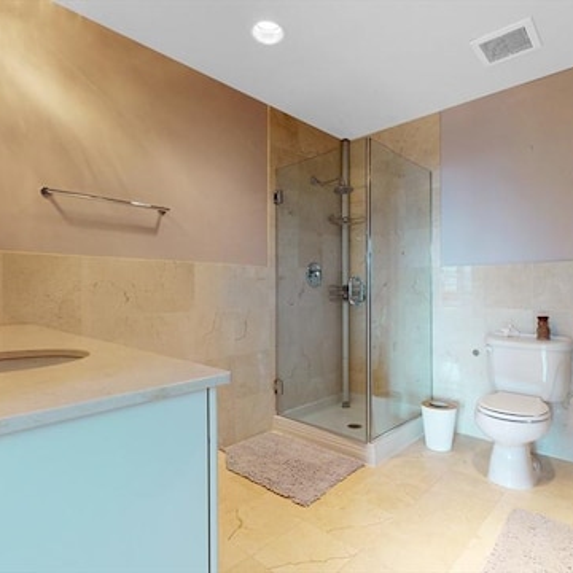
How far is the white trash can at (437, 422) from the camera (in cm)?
236.3
